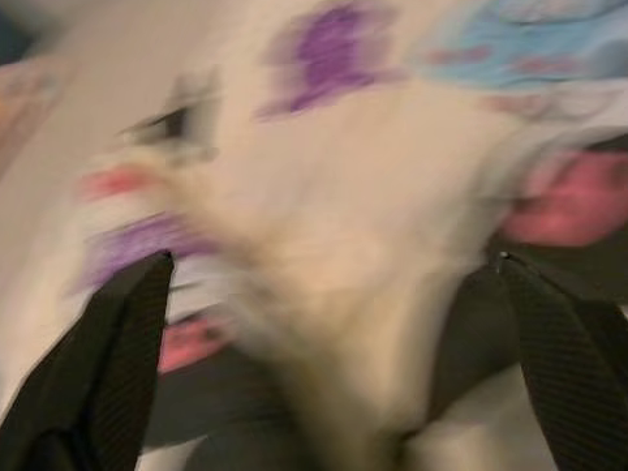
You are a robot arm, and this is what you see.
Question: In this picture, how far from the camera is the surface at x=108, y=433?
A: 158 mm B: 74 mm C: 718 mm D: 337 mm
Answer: B: 74 mm

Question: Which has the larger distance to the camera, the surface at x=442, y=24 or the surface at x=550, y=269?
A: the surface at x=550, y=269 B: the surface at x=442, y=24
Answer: B: the surface at x=442, y=24

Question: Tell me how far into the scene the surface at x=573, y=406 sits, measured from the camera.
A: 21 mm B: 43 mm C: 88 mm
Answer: C: 88 mm

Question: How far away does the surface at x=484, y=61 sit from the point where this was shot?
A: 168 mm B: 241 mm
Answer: B: 241 mm

